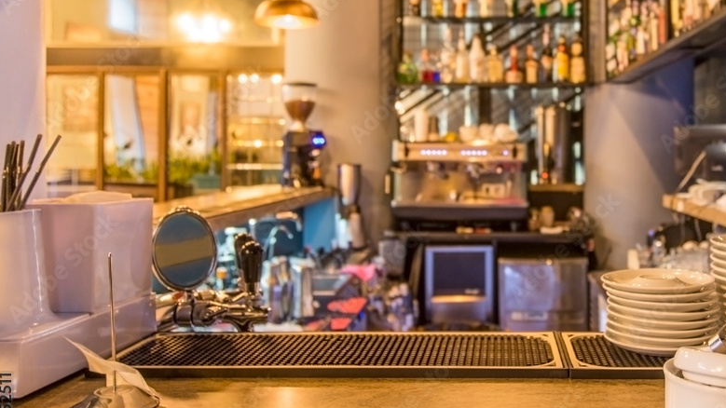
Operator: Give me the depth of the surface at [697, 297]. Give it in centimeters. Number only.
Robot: 144.0
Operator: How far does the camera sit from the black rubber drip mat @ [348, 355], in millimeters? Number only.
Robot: 1512
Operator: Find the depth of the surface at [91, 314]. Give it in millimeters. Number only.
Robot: 1471
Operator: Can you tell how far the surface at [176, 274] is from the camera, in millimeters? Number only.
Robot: 1642
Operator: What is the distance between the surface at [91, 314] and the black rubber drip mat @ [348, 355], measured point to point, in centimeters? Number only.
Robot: 35.3
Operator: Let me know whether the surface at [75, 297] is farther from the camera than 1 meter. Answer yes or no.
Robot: Yes
